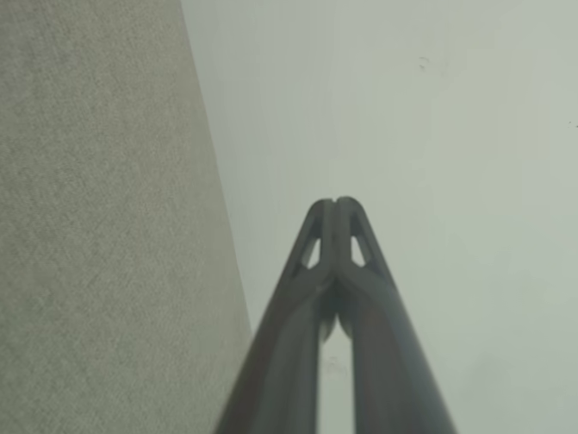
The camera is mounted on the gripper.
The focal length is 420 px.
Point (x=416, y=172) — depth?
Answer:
Approximately 644 millimeters
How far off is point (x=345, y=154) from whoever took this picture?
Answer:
Approximately 637 millimeters
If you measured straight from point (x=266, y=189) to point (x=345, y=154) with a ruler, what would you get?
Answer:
Approximately 142 millimeters
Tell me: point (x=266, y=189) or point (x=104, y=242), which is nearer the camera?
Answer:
Point (x=104, y=242)
